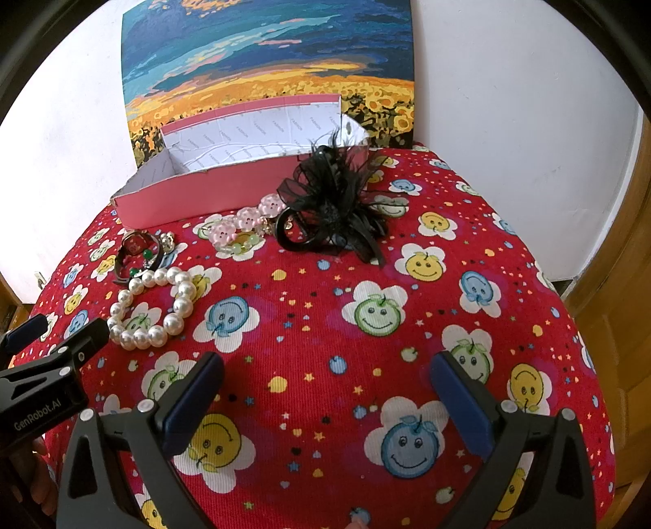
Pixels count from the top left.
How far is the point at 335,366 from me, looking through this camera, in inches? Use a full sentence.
The distance between the lens and the point at 335,366 is 4.5 inches.
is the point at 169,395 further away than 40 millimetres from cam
Yes.
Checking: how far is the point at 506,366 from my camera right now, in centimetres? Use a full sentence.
The z-distance from the camera to the point at 506,366 is 10.5 centimetres.
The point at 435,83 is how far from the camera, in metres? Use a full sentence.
From the viewpoint of this photo, the point at 435,83 is 0.300 metres away.
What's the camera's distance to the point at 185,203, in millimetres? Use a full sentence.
The distance from the camera to the point at 185,203 is 205 millimetres.
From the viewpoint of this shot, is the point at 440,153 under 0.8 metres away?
Yes.
